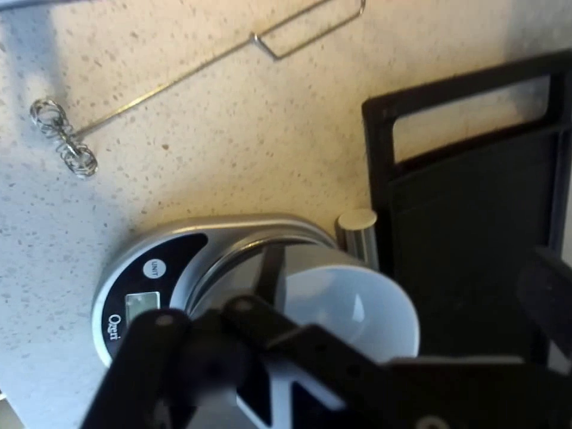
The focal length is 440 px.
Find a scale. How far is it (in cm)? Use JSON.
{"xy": [164, 271], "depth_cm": 32.2}
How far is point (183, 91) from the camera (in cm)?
30.4
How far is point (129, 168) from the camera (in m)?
0.306
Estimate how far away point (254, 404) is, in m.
0.110
